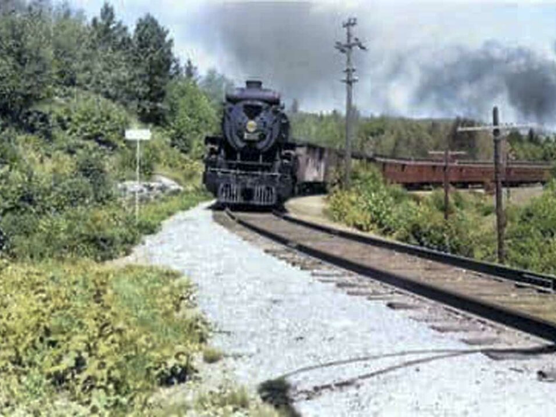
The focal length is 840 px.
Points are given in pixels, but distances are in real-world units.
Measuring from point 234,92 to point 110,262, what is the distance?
15.0m

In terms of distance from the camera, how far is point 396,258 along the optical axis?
1385cm

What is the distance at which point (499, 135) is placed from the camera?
27.4m

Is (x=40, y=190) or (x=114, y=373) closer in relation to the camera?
(x=114, y=373)

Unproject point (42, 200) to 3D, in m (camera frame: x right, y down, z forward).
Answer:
(-5.09, -0.18, 18.29)

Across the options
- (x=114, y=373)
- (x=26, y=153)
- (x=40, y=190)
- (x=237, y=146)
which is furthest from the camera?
(x=26, y=153)

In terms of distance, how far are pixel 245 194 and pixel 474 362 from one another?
69.5 ft

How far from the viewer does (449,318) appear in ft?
25.6

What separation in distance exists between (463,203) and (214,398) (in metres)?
46.8

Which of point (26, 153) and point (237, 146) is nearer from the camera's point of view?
point (237, 146)

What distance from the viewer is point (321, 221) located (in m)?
27.5

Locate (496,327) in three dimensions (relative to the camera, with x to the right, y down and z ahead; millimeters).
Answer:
(1892, 1026, 7273)

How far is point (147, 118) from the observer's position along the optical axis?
66.2 m

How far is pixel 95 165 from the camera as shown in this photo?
85.8 ft

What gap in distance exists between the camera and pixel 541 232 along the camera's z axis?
38374 millimetres

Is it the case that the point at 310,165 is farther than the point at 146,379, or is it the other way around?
the point at 310,165

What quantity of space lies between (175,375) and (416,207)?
29717 mm

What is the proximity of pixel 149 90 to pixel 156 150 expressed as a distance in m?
18.2

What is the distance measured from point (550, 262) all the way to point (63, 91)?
3180 cm

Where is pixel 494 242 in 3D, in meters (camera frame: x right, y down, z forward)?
(8.98, 1.39, 34.78)

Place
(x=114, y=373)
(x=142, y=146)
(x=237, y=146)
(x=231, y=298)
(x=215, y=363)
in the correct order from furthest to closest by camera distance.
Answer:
1. (x=142, y=146)
2. (x=237, y=146)
3. (x=231, y=298)
4. (x=215, y=363)
5. (x=114, y=373)

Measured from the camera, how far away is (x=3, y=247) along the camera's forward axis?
1307 centimetres

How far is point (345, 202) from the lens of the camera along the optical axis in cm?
3143
